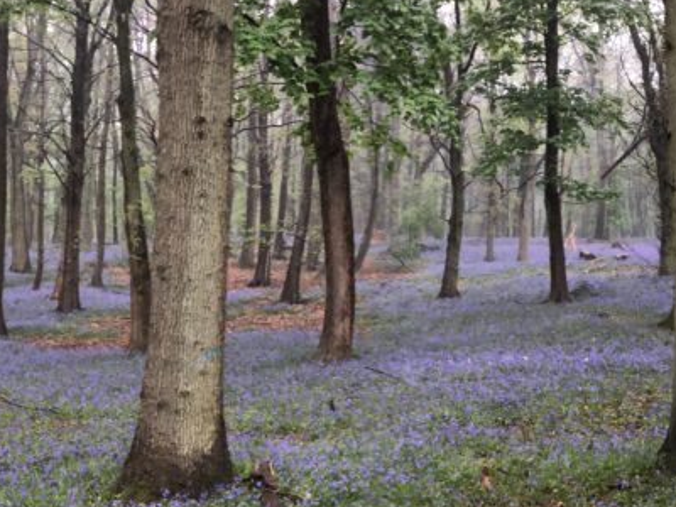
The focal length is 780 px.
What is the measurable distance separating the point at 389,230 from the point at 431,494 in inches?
1722

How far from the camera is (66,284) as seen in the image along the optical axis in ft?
90.1

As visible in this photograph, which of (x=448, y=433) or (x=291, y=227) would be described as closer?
(x=448, y=433)

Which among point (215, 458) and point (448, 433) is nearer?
point (215, 458)

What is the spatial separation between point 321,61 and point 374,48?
4.17 feet

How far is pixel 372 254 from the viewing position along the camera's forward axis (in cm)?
4666

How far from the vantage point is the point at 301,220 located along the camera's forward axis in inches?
1098

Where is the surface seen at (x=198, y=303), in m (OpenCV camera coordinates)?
(-1.25, 0.46, 7.16)

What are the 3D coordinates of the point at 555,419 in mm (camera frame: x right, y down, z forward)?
(2719, 2084, 9465)

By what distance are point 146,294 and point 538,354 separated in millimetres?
9303

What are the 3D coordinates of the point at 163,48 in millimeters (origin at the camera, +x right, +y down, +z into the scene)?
(-1568, -1853, 7240)

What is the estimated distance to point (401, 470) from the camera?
24.6 feet

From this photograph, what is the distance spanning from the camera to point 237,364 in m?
15.9

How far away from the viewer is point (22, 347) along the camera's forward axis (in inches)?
801

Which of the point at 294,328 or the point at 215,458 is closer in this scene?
the point at 215,458

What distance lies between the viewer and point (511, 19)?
68.7 feet

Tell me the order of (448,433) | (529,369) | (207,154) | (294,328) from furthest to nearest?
(294,328) > (529,369) > (448,433) > (207,154)

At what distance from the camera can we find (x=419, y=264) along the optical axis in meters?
41.9

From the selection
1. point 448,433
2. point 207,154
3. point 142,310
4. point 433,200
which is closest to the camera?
point 207,154

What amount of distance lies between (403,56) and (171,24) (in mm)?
6998

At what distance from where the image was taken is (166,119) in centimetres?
720

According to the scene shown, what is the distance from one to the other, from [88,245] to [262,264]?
72.9ft

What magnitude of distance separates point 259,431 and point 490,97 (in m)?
15.5
